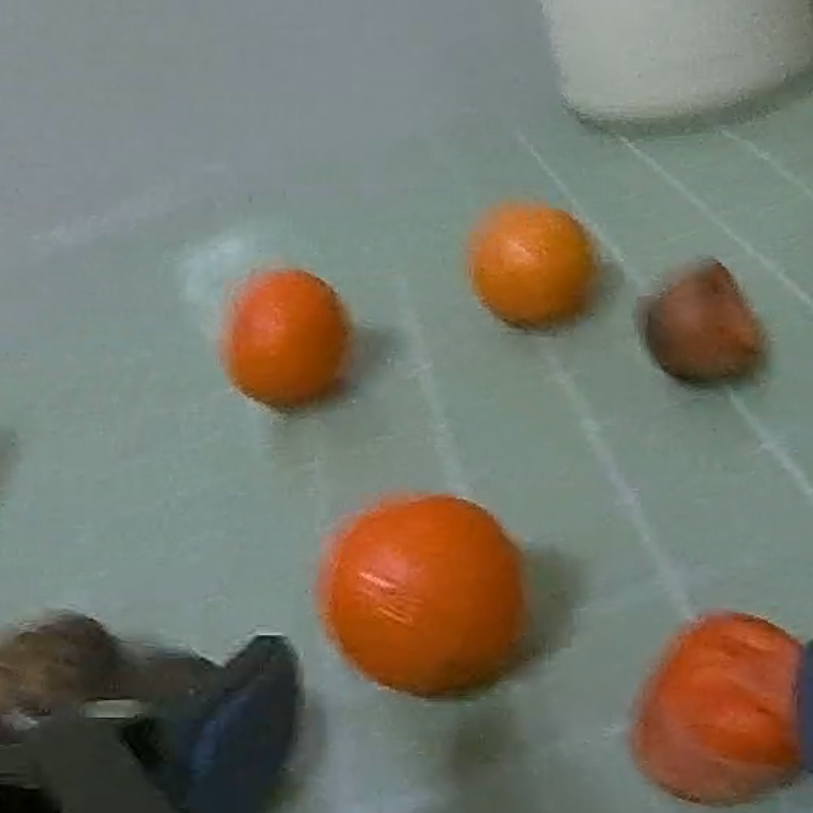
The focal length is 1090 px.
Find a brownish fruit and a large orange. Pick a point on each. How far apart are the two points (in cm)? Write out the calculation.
Brownish fruit: at (702, 321), depth ~ 26.1 cm
Large orange: at (423, 593), depth ~ 18.9 cm
Gap across the image ~ 8.0 cm
Depth gap = 26.1 - 18.9 = 7.2 cm
Total distance = sqrt(gap across the image**2 + depth gap**2) = sqrt(8.0**2 + 7.2**2) = 10.8 cm
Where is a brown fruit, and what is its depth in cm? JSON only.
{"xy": [44, 666], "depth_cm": 21.0}
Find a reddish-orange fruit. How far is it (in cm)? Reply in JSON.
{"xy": [716, 709], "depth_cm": 16.0}
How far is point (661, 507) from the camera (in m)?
0.239
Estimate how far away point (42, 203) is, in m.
0.535
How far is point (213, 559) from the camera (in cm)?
27.0
